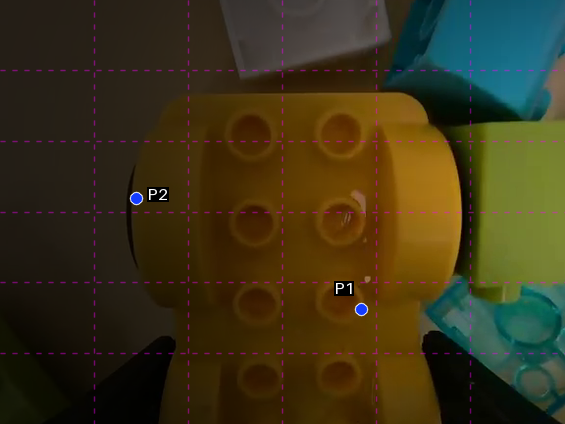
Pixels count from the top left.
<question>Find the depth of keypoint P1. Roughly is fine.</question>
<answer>Roughly 0.07 metres</answer>
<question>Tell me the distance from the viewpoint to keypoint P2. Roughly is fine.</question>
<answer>Roughly 0.06 metres</answer>
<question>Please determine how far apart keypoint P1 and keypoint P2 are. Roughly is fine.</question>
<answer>Roughly 0.04 metres</answer>
